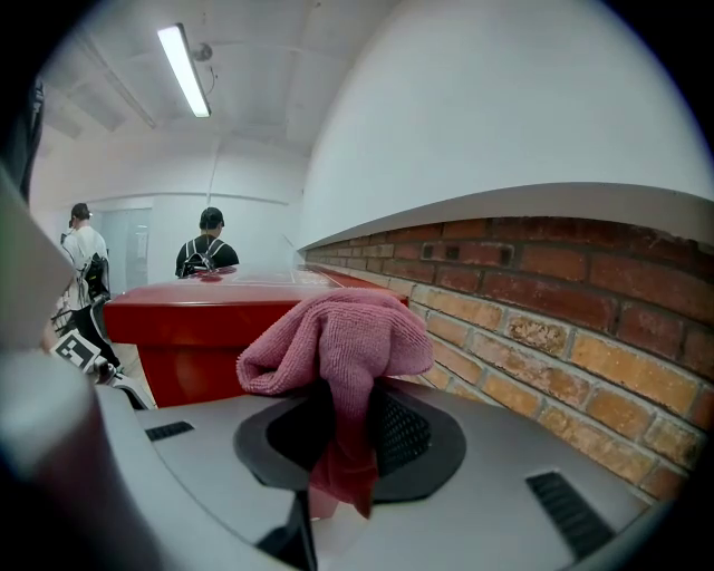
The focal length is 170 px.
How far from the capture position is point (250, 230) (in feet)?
6.486

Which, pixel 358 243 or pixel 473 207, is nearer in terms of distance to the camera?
pixel 473 207

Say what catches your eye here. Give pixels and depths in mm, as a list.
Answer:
- cloth (335, 347): 84 mm

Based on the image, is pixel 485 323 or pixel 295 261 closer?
pixel 485 323

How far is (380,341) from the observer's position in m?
0.084

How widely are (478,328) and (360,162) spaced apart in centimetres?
57.9

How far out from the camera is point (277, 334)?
0.088 metres

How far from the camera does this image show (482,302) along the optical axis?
28.4 cm

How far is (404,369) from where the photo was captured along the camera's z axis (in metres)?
0.092

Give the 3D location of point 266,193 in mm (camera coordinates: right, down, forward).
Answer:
(-1187, -1306, 1920)

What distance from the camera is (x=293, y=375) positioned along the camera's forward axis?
0.263ft

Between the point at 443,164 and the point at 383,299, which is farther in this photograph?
the point at 443,164

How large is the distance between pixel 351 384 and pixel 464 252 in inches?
14.32

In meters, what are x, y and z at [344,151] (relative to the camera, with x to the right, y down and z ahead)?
(-0.050, -0.642, 0.643)

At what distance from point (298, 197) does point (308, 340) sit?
2.503 m

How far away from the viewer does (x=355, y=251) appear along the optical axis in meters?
0.810

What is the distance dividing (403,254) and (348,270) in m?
0.408

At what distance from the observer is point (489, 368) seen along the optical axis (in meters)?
0.254
